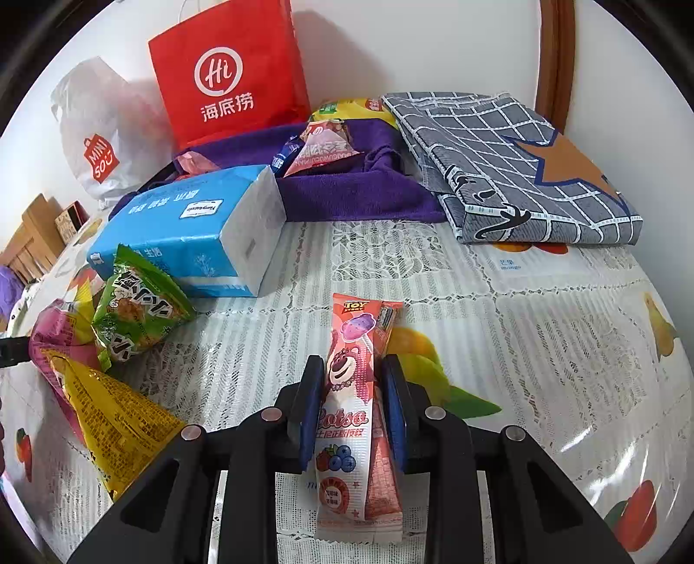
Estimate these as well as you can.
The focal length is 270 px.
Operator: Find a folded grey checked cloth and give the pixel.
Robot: 515,165
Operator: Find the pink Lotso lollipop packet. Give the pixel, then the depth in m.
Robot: 351,390, 0.10 metres
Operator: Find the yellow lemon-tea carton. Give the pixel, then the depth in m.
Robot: Yellow lemon-tea carton not found
